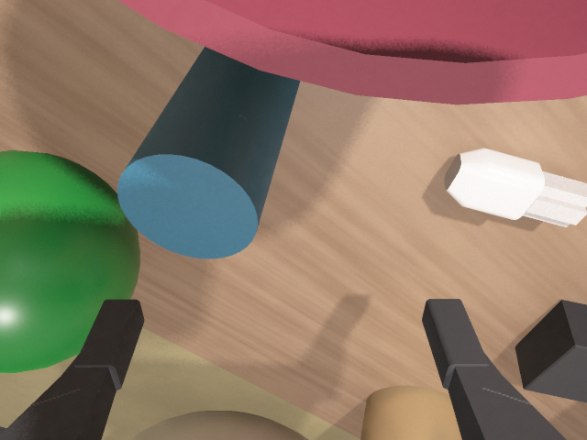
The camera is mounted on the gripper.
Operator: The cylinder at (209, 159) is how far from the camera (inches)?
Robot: ~2.9 in.
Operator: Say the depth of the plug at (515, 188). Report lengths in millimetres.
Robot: ~123 mm.
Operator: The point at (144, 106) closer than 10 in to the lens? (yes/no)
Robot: Yes.
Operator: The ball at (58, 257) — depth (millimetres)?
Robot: ~119 mm.
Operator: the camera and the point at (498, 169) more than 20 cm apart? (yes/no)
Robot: No.
